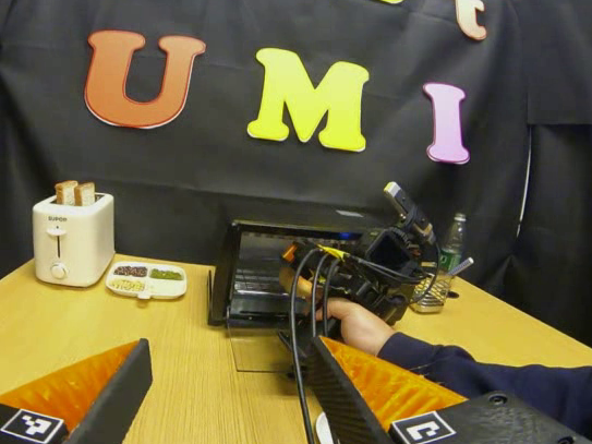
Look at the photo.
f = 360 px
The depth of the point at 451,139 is 99 cm.
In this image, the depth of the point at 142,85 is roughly 73 cm.
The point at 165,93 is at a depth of 75 cm.
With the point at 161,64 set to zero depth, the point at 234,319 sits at -25 cm.
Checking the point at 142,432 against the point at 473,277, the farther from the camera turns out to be the point at 473,277.
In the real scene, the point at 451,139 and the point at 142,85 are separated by 91 cm, point to point.
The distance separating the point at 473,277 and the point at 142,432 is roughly 113 cm.
